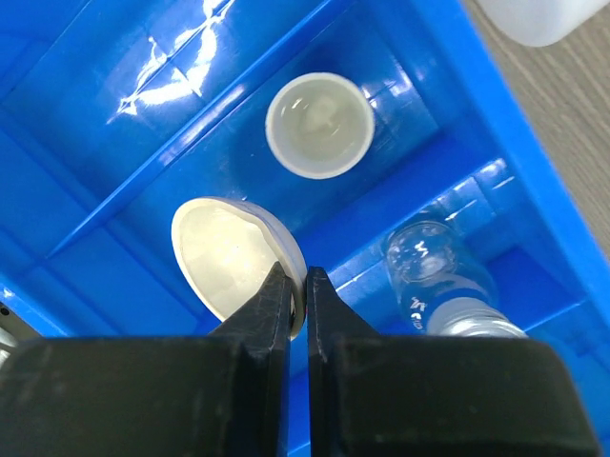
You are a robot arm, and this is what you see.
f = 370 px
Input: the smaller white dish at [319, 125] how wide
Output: 1.8in
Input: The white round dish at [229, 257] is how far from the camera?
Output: 5.7in
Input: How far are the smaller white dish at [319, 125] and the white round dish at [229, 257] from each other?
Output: 2.7in
